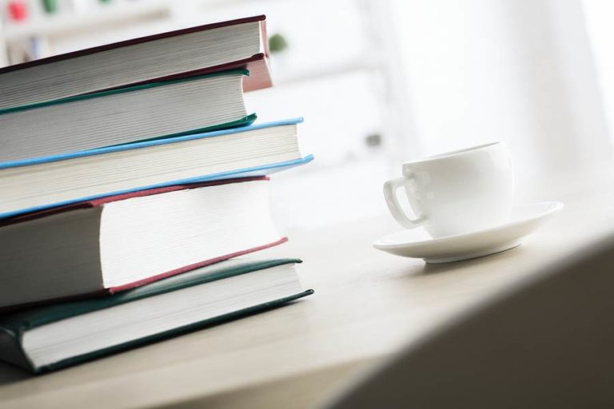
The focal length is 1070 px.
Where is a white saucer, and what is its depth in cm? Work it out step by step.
Pixel: (469, 240)
Edge pixels: (378, 249), (562, 208)
Span in pixels = √((562 - 378)² + (249 - 208)²) = 189 px
Real span ≈ 14.1 cm
Distance = focal length · real span / span in pixels = 1070 · 14.1 / 189 = 79.8 cm
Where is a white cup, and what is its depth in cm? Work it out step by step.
Pixel: (456, 190)
Edge pixels: (388, 204), (513, 179)
Span in pixels = √((513 - 388)² + (204 - 179)²) = 127 px
Real span ≈ 9.9 cm
Distance = focal length · real span / span in pixels = 1070 · 9.9 / 127 = 83.4 cm
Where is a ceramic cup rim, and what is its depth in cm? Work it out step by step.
Pixel: (452, 153)
Edge pixels: (403, 164), (502, 142)
Span in pixels = √((502 - 403)² + (164 - 142)²) = 101 px
Real span ≈ 8.1 cm
Distance = focal length · real span / span in pixels = 1070 · 8.1 / 101 = 85.8 cm
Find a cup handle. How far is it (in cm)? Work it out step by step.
Pixel: (396, 205)
Edge pixels: (388, 180), (411, 228)
Span in pixels = √((411 - 388)² + (228 - 180)²) = 53 px
Real span ≈ 4.3 cm
Distance = focal length · real span / span in pixels = 1070 · 4.3 / 53 = 86.8 cm
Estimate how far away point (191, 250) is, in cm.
77.1
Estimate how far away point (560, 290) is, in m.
0.401
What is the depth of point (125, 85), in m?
0.795
